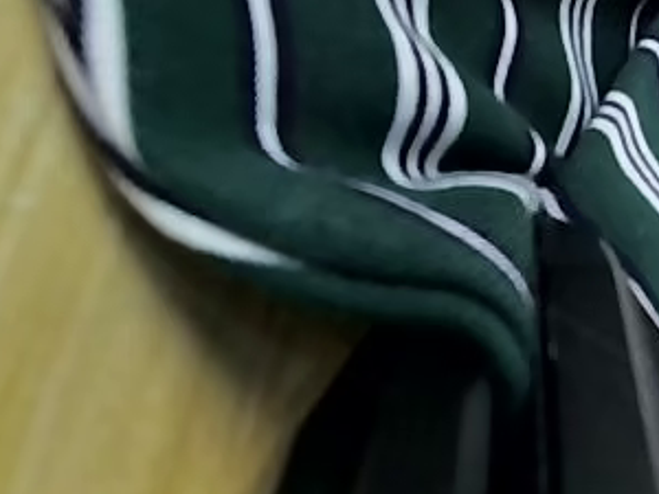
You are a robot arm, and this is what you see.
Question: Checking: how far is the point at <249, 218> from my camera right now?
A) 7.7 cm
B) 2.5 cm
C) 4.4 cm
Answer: A

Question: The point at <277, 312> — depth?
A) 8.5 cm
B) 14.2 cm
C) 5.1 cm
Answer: A

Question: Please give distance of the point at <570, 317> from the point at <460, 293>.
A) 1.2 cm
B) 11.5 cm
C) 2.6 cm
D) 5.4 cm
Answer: A

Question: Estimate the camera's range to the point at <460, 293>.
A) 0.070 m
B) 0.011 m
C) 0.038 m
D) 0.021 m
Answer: A

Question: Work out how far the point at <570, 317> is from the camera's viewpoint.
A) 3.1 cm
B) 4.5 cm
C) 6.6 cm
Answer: C

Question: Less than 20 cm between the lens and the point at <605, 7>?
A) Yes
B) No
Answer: A

